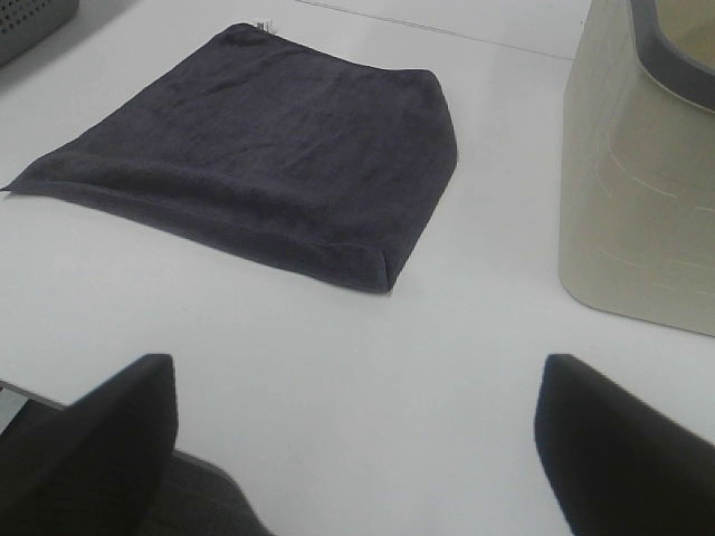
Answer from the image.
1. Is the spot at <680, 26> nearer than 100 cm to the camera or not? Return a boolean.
True
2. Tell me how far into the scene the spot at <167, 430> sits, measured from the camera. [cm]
11.4
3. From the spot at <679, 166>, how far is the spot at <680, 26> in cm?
35.4
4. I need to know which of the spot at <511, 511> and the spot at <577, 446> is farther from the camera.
spot at <511, 511>
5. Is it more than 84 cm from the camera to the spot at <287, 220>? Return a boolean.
False
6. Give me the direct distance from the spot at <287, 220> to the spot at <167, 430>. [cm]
37.1
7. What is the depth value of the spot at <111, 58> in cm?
62.1
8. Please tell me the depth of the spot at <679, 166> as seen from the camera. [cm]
31.6
